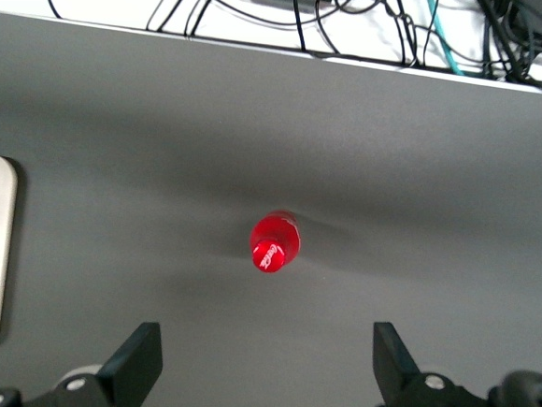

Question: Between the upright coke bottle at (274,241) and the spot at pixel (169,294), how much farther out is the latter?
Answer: My estimate is 0.191 meters.

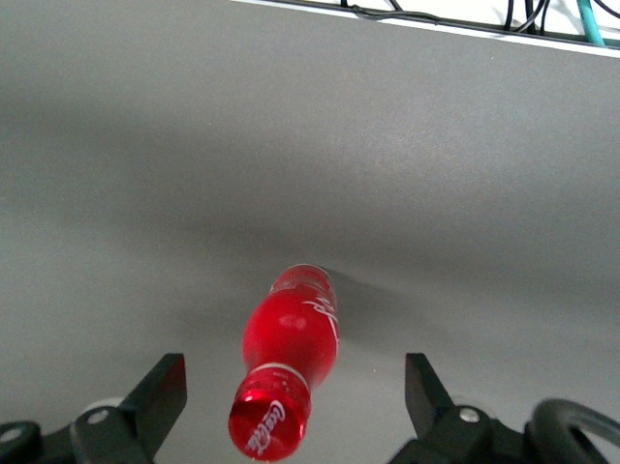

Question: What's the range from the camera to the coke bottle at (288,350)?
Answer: Roughly 0.160 meters.

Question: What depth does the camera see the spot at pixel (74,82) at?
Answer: Roughly 0.300 meters.

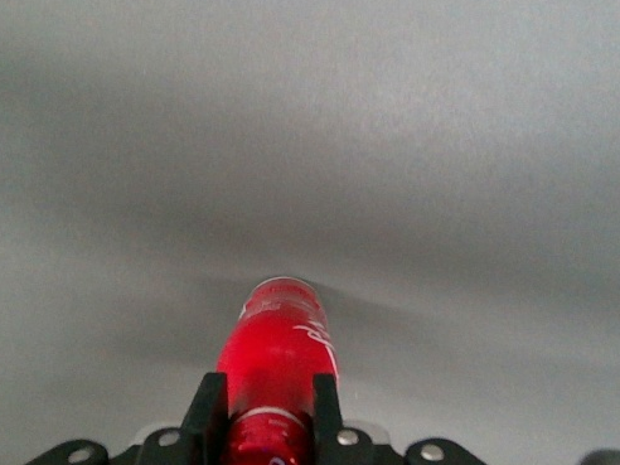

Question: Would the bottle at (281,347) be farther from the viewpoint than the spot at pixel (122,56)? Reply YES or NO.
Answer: NO

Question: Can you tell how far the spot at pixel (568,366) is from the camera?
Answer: That's 0.317 meters.

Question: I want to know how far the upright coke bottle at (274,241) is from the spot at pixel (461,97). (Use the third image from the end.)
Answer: Just about 0.332 meters.

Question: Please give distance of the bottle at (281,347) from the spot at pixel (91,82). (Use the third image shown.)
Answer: That's roughly 0.214 meters.

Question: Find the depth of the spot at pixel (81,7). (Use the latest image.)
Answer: It's roughly 0.287 meters from the lens.

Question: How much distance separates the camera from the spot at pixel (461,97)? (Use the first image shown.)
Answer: It's 0.450 meters away.

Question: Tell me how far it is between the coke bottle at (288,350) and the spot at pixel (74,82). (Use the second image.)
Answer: I'd say 0.288 meters.

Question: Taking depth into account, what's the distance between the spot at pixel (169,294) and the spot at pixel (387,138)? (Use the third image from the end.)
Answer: The distance is about 0.351 meters.

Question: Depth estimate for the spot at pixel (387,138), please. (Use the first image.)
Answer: Roughly 0.458 meters.

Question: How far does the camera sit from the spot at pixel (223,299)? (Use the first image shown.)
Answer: 0.480 meters, roughly.

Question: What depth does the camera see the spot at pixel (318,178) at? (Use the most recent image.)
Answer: Estimated at 0.301 meters.

